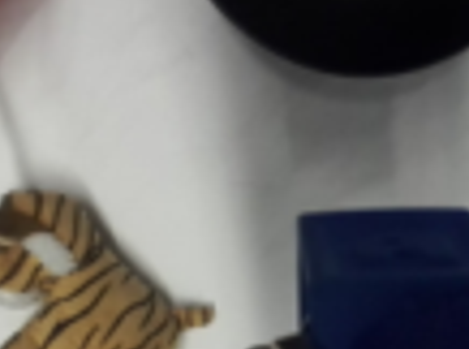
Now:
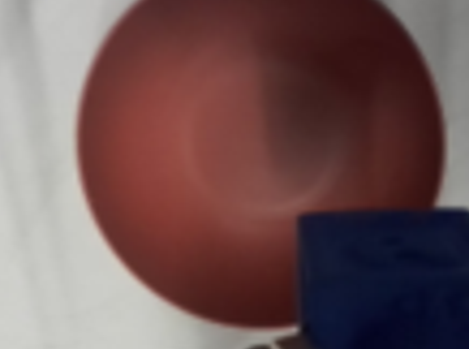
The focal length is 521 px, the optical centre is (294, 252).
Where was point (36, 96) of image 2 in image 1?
out of view
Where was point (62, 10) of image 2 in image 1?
out of view
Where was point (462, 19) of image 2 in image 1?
out of view
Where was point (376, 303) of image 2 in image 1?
moved
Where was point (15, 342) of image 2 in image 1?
out of view
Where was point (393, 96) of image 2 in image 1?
out of view
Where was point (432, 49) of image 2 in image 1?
out of view
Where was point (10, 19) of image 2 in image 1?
out of view
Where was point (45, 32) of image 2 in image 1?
out of view
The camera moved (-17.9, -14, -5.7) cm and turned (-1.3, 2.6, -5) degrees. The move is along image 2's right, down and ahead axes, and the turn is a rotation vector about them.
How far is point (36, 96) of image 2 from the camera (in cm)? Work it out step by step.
In image 1: out of view, so can't triangulate
Depth by eye ≈ 29.2 cm
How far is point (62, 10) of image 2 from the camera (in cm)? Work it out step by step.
In image 1: out of view, so can't triangulate
Depth by eye ≈ 27.9 cm
